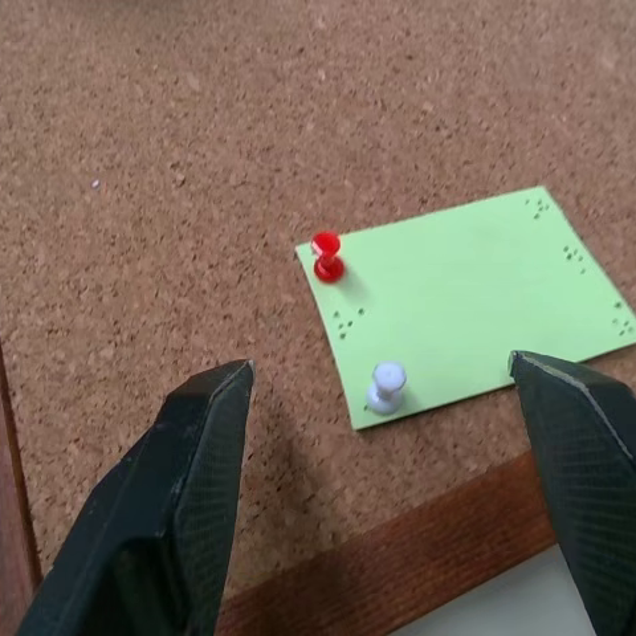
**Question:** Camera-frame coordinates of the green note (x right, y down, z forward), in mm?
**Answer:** (29, -7, 132)

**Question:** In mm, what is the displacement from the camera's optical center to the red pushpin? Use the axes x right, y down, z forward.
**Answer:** (-2, -18, 123)

